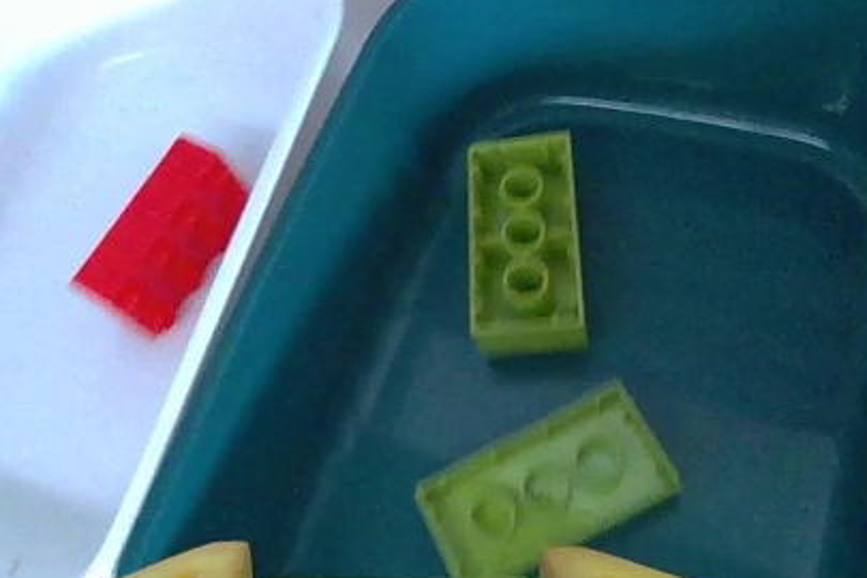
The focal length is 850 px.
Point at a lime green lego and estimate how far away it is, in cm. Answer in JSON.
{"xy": [570, 478], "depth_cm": 22.5}
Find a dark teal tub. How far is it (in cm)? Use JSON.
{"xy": [801, 127], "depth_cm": 25.3}
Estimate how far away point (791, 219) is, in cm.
25.0
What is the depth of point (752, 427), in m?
0.23
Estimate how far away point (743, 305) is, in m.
0.24
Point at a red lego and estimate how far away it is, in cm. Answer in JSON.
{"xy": [170, 234], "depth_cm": 28.0}
